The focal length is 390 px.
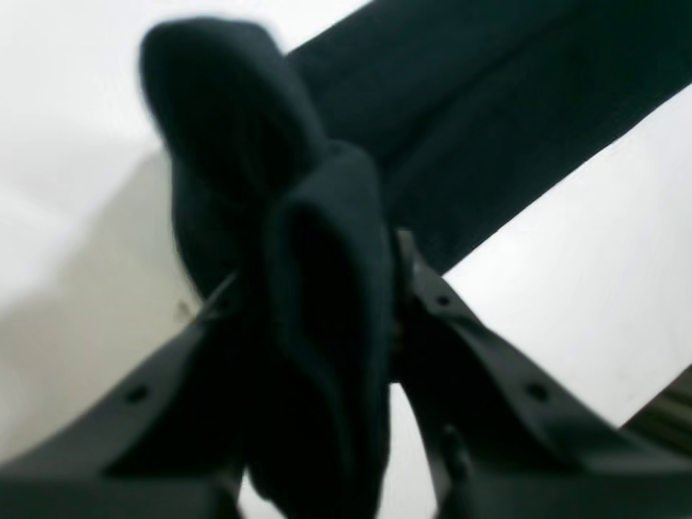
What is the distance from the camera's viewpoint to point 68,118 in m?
0.194

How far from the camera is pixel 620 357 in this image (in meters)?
0.220

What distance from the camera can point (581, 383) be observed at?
21.8 centimetres

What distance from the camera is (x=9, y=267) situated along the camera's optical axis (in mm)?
191

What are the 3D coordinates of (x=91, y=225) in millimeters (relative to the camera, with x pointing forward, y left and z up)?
(194, 127, 17)

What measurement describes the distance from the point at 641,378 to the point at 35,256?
331 millimetres

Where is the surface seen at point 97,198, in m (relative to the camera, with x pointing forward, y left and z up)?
(0.195, 0.124, 0.030)

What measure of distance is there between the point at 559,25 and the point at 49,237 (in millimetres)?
279

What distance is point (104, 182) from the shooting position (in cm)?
19.5

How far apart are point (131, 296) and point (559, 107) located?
237mm

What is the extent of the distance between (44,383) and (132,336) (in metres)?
0.049

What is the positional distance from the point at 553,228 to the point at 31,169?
0.274 meters

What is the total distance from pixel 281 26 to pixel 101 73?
0.310 ft

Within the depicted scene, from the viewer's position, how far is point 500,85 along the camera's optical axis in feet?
0.638

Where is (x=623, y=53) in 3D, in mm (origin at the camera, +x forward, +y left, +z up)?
(205, -145, 107)

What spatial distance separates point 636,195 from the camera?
221 mm

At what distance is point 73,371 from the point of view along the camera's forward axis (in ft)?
0.628

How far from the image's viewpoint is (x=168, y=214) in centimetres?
19.7
